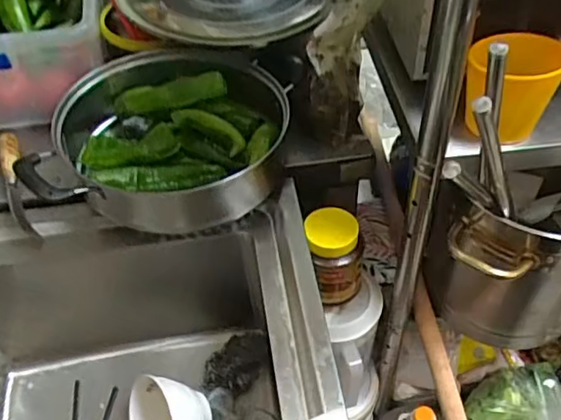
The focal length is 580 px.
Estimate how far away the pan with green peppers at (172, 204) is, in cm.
78.8
